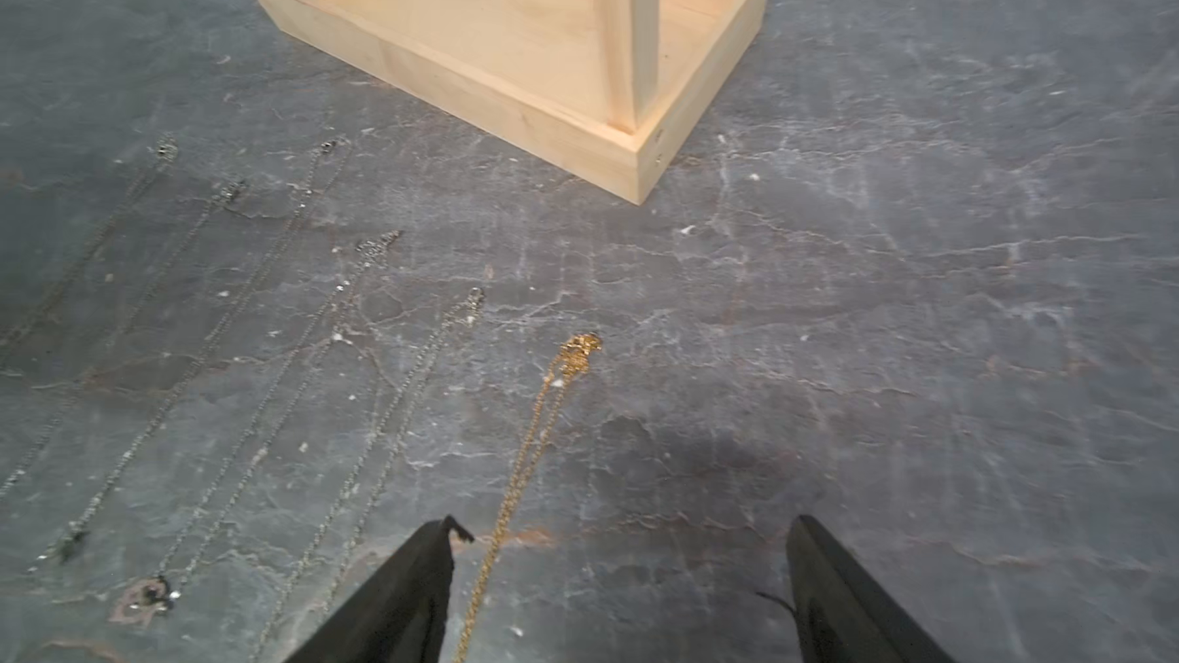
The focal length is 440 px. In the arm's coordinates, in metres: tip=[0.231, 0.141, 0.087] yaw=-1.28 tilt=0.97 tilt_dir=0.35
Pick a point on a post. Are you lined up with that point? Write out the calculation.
Post: pixel (630, 34)
Spot straight below the gripper: (638, 562)
Offset right in the picture: about 0.004 m
Offset up in the picture: about 0.168 m
Picture right, in the arm's axes = (cos(yaw), sin(yaw)) = (cos(-1.28), sin(-1.28)) = (0.287, -0.958)
Picture up, in the arm's axes = (-sin(yaw), cos(yaw)) = (0.958, 0.287)
Move = offset right * picture right + offset up * picture up = 0.004 * (0.287, -0.958) + 0.168 * (0.958, 0.287) = (0.162, 0.044) m
Target = tip + move = (0.231, 0.141) + (0.162, 0.044) = (0.393, 0.185) m
Distance to move = sqrt(0.162^2 + 0.044^2) = 0.168 m
Lined up (within 0.02 m)? 0.168 >= 0.02, so no
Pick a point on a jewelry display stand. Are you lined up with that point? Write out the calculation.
Jewelry display stand: pixel (573, 36)
Spot straight below the gripper: (638, 562)
Offset right in the picture: about -0.037 m
Offset up in the picture: about 0.284 m
Picture right, in the arm's axes = (cos(yaw), sin(yaw)) = (cos(-1.28), sin(-1.28)) = (0.287, -0.958)
Picture up, in the arm's axes = (-sin(yaw), cos(yaw)) = (0.958, 0.287)
Move = offset right * picture right + offset up * picture up = -0.037 * (0.287, -0.958) + 0.284 * (0.958, 0.287) = (0.261, 0.117) m
Target = tip + move = (0.231, 0.141) + (0.261, 0.117) = (0.492, 0.258) m
Distance to move = sqrt(0.261^2 + 0.117^2) = 0.286 m
Lined up (within 0.02 m)? 0.286 >= 0.02, so no
